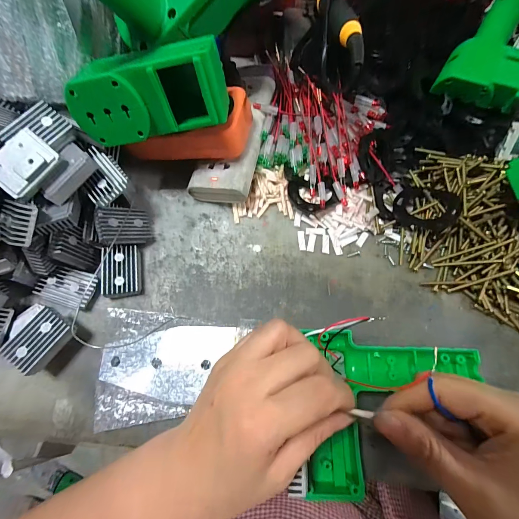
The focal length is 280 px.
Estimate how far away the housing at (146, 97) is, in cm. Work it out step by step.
Endpoints: (68, 111), (224, 77)
Actual size: about 12.7 cm
Apparent size = sqrt((224 - 68)^2 + (111 - 77)^2) = 160 px
Distance = focal length * actual size / apparent size = 280 * 12.7 / 160 = 22.2 cm
